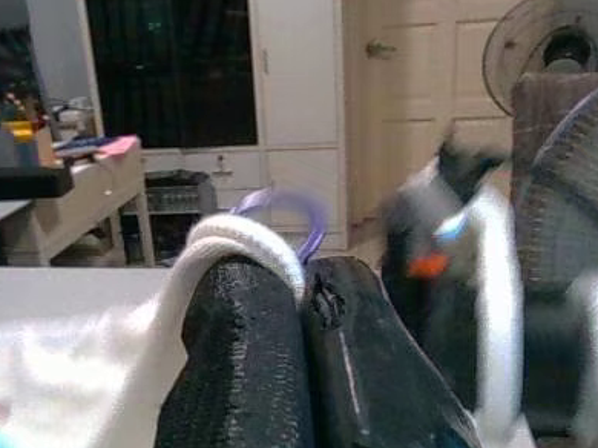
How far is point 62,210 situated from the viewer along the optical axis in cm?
120.7

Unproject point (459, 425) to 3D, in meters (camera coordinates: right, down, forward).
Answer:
(0.016, 0.021, 0.065)

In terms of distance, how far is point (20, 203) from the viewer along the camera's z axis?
1097mm

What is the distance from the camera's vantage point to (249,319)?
72 millimetres

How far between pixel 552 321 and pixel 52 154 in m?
1.261

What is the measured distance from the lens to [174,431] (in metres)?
0.060

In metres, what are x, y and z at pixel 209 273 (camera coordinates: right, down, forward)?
(-0.013, 0.007, 0.086)

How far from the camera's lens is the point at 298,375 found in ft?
0.215

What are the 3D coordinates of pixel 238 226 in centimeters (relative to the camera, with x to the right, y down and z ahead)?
(-0.9, 0.0, 9.2)

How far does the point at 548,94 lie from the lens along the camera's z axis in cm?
108.9

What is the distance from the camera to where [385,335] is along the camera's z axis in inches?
2.86

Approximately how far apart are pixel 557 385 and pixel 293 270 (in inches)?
6.68

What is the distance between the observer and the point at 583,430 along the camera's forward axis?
225mm

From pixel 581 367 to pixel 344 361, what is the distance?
0.182 m

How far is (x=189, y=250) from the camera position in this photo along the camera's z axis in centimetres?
9.7

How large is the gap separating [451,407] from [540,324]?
6.76 inches

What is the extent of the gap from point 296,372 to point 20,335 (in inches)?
10.55
